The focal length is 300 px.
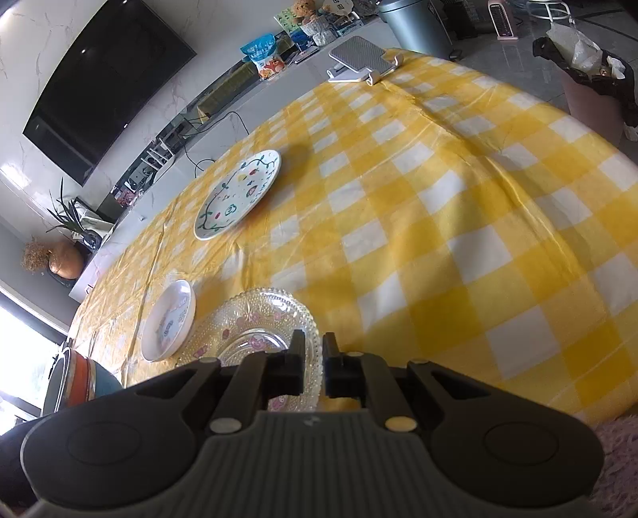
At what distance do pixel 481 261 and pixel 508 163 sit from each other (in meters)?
0.080

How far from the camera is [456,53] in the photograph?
1.012 metres

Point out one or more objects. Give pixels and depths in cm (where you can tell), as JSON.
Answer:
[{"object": "white sticker plate", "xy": [170, 319], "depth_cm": 29.7}, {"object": "clear beaded glass plate", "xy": [255, 315]}, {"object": "yellow checked tablecloth", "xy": [459, 239], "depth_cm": 15.3}, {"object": "painted plate", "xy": [237, 193], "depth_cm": 35.9}, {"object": "phone stand", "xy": [361, 60], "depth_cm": 34.5}]

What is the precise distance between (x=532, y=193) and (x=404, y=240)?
3.47 inches

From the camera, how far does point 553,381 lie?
0.090 meters

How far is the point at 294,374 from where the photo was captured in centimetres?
9.3

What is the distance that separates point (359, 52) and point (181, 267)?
1.283 ft

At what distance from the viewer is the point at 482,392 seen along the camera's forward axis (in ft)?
0.214

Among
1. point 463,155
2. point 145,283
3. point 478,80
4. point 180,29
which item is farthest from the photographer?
point 180,29

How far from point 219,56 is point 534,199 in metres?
1.746

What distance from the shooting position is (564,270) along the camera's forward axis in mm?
109

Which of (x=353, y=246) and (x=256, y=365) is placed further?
(x=353, y=246)

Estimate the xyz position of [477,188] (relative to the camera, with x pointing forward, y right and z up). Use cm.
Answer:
(16.2, 10.2, 5.0)

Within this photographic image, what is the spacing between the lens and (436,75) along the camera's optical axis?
0.275m

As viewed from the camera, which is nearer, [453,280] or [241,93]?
[453,280]

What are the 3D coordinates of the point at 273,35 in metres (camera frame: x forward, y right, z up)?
(1.235, -0.221, 1.254)

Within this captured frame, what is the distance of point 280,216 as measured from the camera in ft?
0.928

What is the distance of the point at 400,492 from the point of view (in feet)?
0.121
